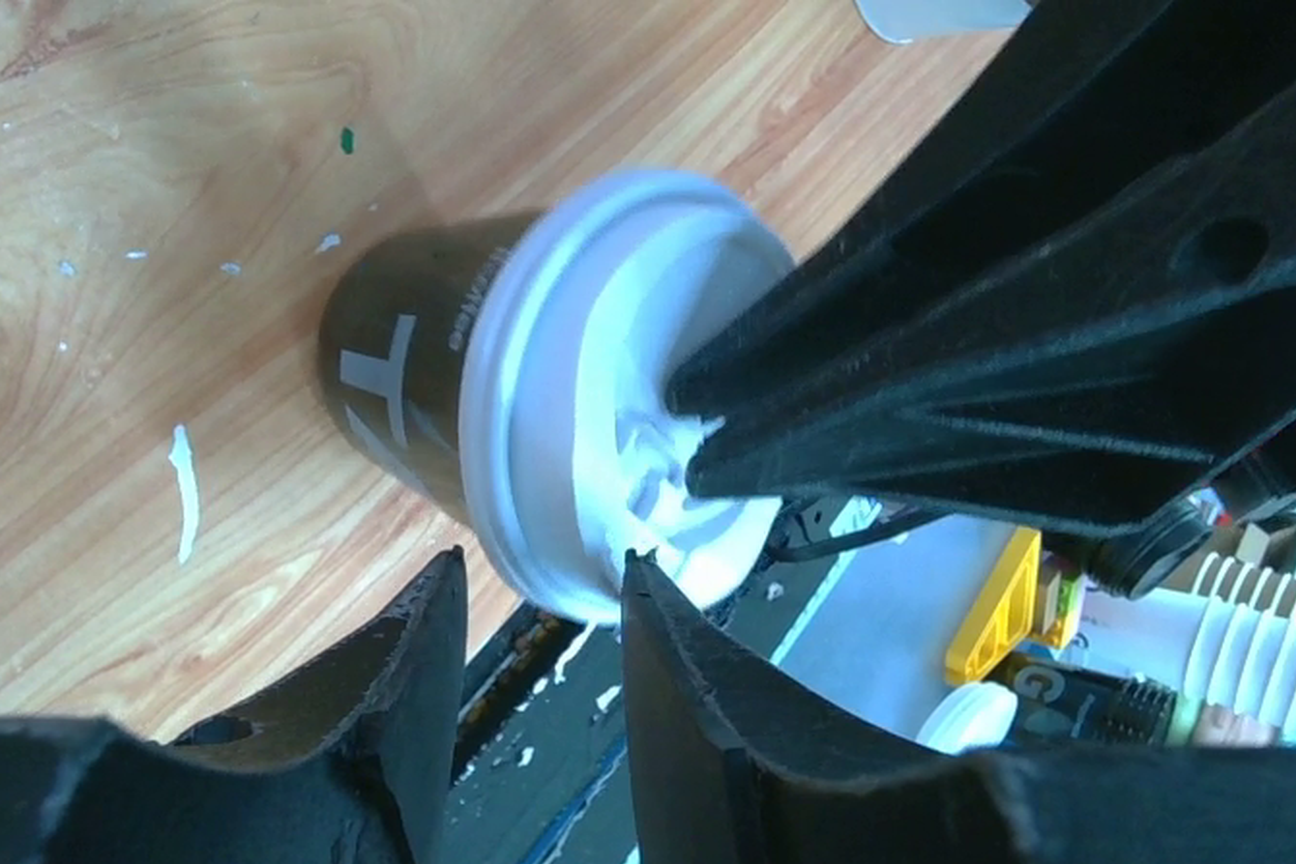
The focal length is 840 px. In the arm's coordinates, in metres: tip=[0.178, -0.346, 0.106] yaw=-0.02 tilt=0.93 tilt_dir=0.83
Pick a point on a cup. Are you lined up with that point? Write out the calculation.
Cup: at (515, 323)
Going straight down, the gripper lands at: (543, 569)
Error right in the image ≈ -0.006 m
Error up in the image ≈ 0.044 m
Image right, in the arm's axes = (cos(yaw), sin(yaw)) = (cos(-0.02), sin(-0.02)) = (1.000, -0.020)
Image up, in the arm's axes = (-sin(yaw), cos(yaw)) = (0.020, 1.000)
Move = error right × image right + error up × image up = -0.006 × (1.000, -0.020) + 0.044 × (0.020, 1.000) = (-0.005, 0.044) m
Target = tip + move = (0.178, -0.346) + (-0.005, 0.044) = (0.173, -0.302) m
Length of the move = √((-0.005)² + 0.044²) = 0.044 m
Lined up (within 0.02 m)? 0.044 ≥ 0.02, so no
